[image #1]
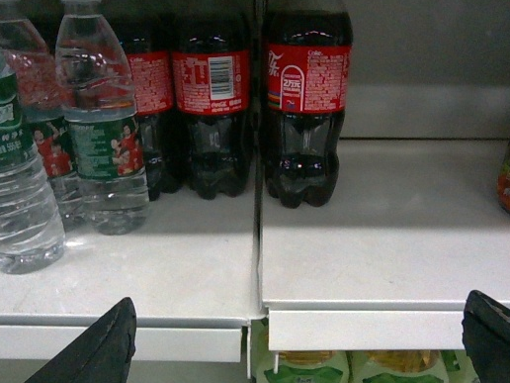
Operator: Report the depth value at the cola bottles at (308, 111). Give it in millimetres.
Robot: Seen from the camera, the cola bottles at (308, 111) lie at a depth of 374 millimetres.
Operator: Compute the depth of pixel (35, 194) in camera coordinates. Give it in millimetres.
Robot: The range from the camera to pixel (35, 194) is 321 millimetres.
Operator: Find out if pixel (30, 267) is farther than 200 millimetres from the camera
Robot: Yes.
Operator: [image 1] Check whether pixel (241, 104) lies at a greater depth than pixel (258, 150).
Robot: No.
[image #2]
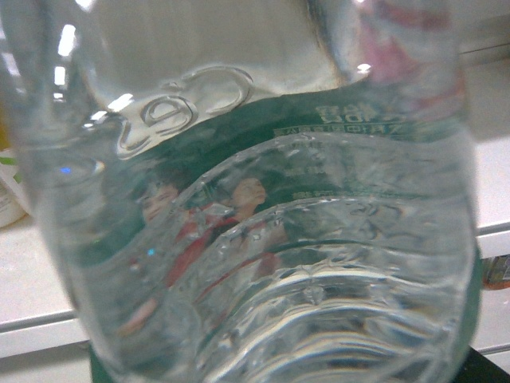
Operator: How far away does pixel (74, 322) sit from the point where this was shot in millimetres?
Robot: The z-distance from the camera to pixel (74, 322) is 281 millimetres.
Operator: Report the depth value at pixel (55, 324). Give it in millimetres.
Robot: In this image, the depth of pixel (55, 324) is roughly 283 millimetres.
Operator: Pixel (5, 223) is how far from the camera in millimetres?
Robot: Measured from the camera, pixel (5, 223) is 384 millimetres away.
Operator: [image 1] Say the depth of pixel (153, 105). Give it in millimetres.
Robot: The distance from the camera to pixel (153, 105) comes out to 402 millimetres.
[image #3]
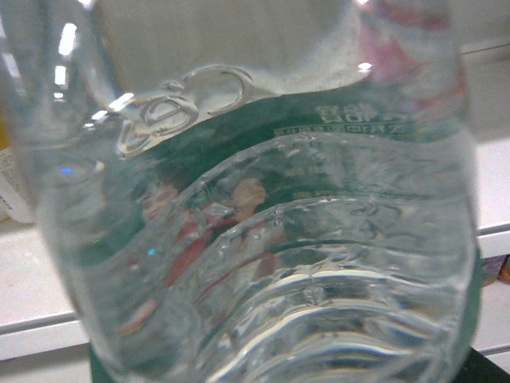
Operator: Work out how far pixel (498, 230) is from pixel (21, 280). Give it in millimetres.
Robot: The straight-line distance between pixel (498, 230) and pixel (21, 280) is 470 millimetres.
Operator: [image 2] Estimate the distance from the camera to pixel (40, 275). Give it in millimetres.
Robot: Relative to the camera, pixel (40, 275) sits at a depth of 325 millimetres.
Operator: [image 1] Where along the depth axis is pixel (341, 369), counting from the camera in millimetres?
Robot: In camera coordinates, pixel (341, 369) has a depth of 402 millimetres.
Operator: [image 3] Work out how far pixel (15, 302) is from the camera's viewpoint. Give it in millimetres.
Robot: Along the camera's viewing axis, pixel (15, 302) is 312 millimetres out.
